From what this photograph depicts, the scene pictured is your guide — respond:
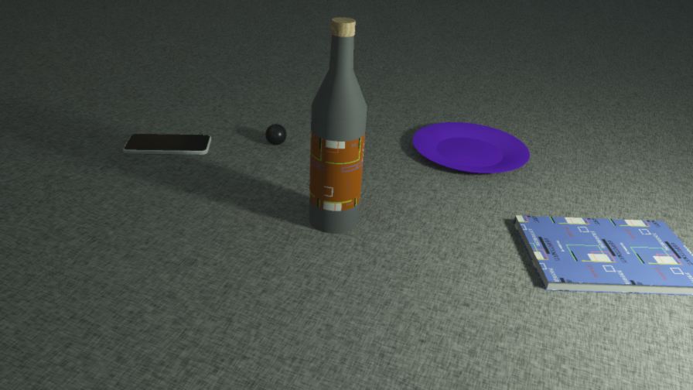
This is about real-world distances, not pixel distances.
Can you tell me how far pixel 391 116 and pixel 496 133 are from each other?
0.225 meters

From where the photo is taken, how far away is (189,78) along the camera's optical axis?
137.3 centimetres

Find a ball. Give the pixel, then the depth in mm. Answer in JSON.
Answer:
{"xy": [275, 134], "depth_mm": 1061}

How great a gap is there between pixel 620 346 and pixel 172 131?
2.785ft

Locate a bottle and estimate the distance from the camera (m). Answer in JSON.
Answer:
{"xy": [337, 138], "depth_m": 0.765}

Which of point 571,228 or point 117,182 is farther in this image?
point 117,182

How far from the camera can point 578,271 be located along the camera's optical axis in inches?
30.27

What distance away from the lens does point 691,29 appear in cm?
209.3

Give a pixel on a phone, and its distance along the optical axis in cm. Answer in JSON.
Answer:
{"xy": [168, 144], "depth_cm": 104.7}

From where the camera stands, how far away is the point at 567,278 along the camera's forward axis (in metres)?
0.756

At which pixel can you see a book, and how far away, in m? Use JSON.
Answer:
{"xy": [606, 255], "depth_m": 0.805}

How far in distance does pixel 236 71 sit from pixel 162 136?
418 millimetres

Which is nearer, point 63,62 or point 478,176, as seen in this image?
point 478,176

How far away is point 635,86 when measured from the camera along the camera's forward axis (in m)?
1.503

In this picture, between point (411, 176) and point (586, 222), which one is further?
point (411, 176)

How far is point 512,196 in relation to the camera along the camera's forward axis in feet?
3.174

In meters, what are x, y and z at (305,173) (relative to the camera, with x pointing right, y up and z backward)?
(-0.072, 0.037, -0.996)

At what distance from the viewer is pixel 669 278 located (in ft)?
2.515

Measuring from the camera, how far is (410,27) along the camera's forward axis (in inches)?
74.96

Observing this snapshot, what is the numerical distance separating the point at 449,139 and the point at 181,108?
0.566 meters

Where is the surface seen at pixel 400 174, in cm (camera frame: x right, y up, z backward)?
(9.5, 3.6, -101.3)
